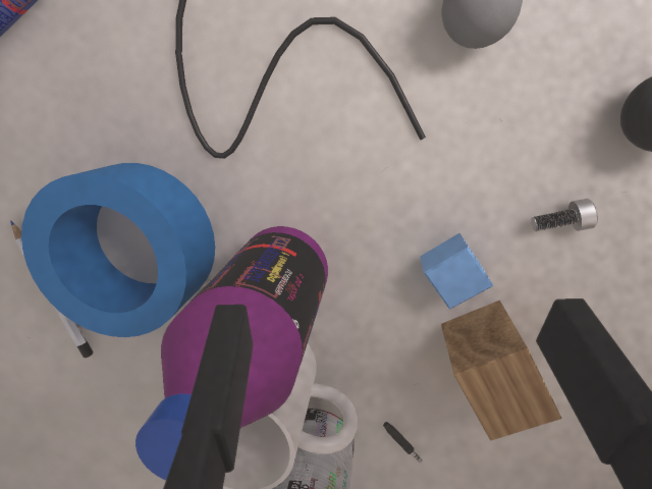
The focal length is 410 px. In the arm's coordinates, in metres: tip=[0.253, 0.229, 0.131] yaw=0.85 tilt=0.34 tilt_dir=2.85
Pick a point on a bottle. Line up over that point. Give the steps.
Bottle: pixel (278, 325)
Spot straight below the gripper: (389, 189)
Offset right in the picture ≈ -0.051 m
Offset up in the picture ≈ -0.039 m
Picture right, in the arm's axes = (cos(yaw), sin(yaw)) = (cos(0.85), sin(0.85)) = (0.660, 0.751)
Picture up, in the arm's axes = (-sin(yaw), cos(yaw)) = (-0.751, 0.660)
Move = offset right × picture right + offset up × picture up = -0.051 × (0.660, 0.751) + (-0.039) × (-0.751, 0.660) = (-0.004, -0.064) m
Goal = tip + move = (0.253, 0.229) + (-0.004, -0.064) = (0.249, 0.165) m
Distance to move = √((-0.004)² + (-0.064)²) = 0.064 m
Already lined up (within 0.02 m)? 0.064 ≥ 0.02, so no
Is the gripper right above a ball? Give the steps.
Ball: pixel (479, 20)
Spot straight below the gripper: (389, 189)
Offset right in the picture ≈ 0.039 m
Offset up in the picture ≈ 0.093 m
Picture right, in the arm's axes = (cos(yaw), sin(yaw)) = (cos(0.85), sin(0.85)) = (0.660, 0.751)
Picture up, in the arm's axes = (-sin(yaw), cos(yaw)) = (-0.751, 0.660)
Move = offset right × picture right + offset up × picture up = 0.039 × (0.660, 0.751) + 0.093 × (-0.751, 0.660) = (-0.044, 0.091) m
Goal = tip + move = (0.253, 0.229) + (-0.044, 0.091) = (0.209, 0.320) m
Distance to move = √((-0.044)² + 0.091²) = 0.101 m
Lined up (within 0.02 m)? 0.101 ≥ 0.02, so no
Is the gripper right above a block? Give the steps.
Block: pixel (497, 372)
Spot straight below the gripper: (389, 189)
Offset right in the picture ≈ 0.065 m
Offset up in the picture ≈ -0.096 m
Picture right, in the arm's axes = (cos(yaw), sin(yaw)) = (cos(0.85), sin(0.85)) = (0.660, 0.751)
Picture up, in the arm's axes = (-sin(yaw), cos(yaw)) = (-0.751, 0.660)
Move = offset right × picture right + offset up × picture up = 0.065 × (0.660, 0.751) + (-0.096) × (-0.751, 0.660) = (0.115, -0.015) m
Goal = tip + move = (0.253, 0.229) + (0.115, -0.015) = (0.368, 0.214) m
Distance to move = √(0.115² + (-0.015)²) = 0.116 m
Lined up (within 0.02 m)? 0.116 ≥ 0.02, so no
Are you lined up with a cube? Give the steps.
Cube: pixel (454, 271)
Spot straight below the gripper: (389, 189)
Offset right in the picture ≈ 0.041 m
Offset up in the picture ≈ -0.045 m
Picture right, in the arm's axes = (cos(yaw), sin(yaw)) = (cos(0.85), sin(0.85)) = (0.660, 0.751)
Picture up, in the arm's axes = (-sin(yaw), cos(yaw)) = (-0.751, 0.660)
Move = offset right × picture right + offset up × picture up = 0.041 × (0.660, 0.751) + (-0.045) × (-0.751, 0.660) = (0.061, 0.001) m
Goal = tip + move = (0.253, 0.229) + (0.061, 0.001) = (0.314, 0.230) m
Distance to move = √(0.061² + 0.001²) = 0.061 m
Lined up (within 0.02 m)? 0.061 ≥ 0.02, so no
